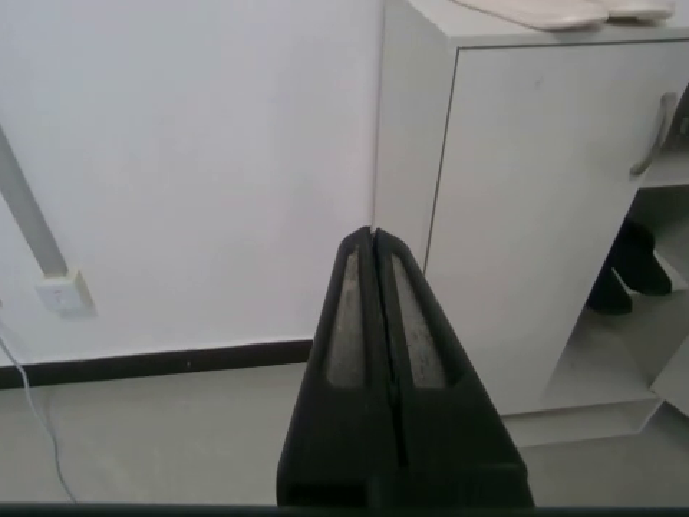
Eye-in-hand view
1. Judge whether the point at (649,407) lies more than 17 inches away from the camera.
yep
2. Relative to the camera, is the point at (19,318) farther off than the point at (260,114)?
yep
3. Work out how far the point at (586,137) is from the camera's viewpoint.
about 22.1 inches
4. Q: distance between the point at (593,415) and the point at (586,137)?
about 32.0 inches
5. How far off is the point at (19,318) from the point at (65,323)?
about 3.6 inches
